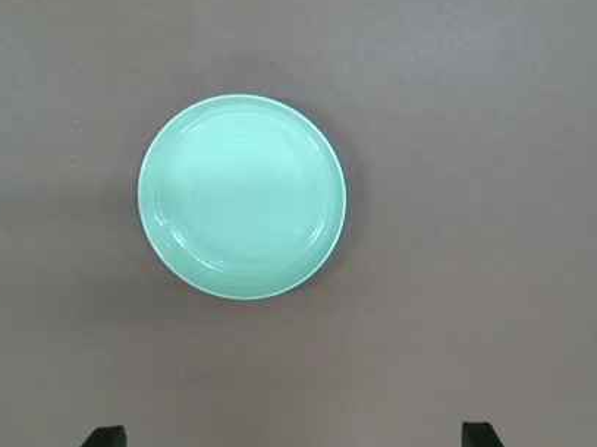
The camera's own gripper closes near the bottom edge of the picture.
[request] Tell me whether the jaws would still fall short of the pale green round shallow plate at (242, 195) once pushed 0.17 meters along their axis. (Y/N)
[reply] Y
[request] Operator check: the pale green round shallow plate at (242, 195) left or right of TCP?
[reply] left
